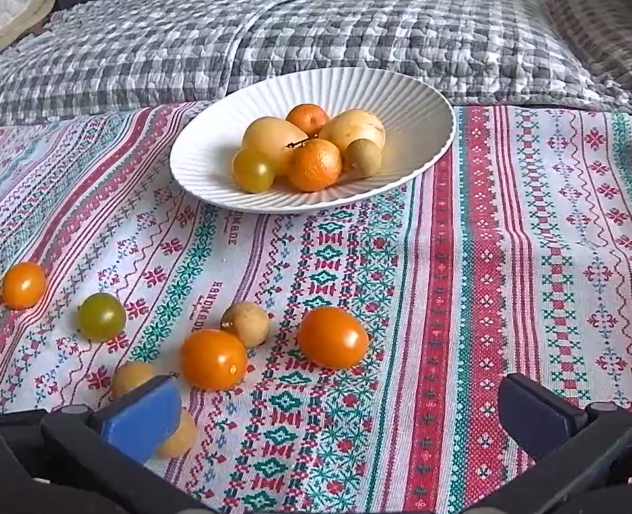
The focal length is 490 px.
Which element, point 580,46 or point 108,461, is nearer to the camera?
point 108,461

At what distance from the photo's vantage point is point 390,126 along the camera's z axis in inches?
14.50

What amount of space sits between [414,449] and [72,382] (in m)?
0.191

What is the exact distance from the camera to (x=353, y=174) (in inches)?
12.45

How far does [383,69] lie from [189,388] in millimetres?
330

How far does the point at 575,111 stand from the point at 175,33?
428mm

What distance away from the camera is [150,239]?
0.338 m

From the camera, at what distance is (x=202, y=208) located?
343 mm

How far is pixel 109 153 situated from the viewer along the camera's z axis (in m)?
0.445

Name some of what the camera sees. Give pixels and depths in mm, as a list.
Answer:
- striped cloth [528, 239]: 267 mm
- green tomato [101, 316]: 264 mm
- white ribbed plate [410, 113]: 363 mm

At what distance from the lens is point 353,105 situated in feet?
1.312

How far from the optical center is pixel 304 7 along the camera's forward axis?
20.84 inches

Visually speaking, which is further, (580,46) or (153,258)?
(580,46)

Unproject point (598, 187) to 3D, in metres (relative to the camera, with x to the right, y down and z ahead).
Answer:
(0.202, -0.051, 0.310)

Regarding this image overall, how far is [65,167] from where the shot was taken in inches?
17.54

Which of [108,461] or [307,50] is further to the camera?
[307,50]

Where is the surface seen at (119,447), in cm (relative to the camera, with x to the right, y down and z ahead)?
(-4.2, 4.0, 9.2)

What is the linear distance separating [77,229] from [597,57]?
0.526 meters
